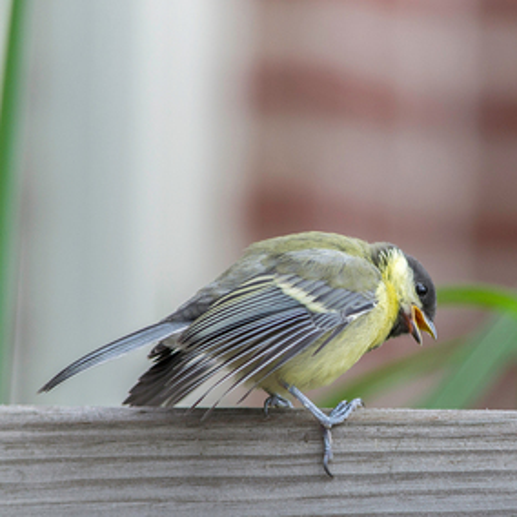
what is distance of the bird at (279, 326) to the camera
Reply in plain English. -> 36.8 centimetres from the camera.
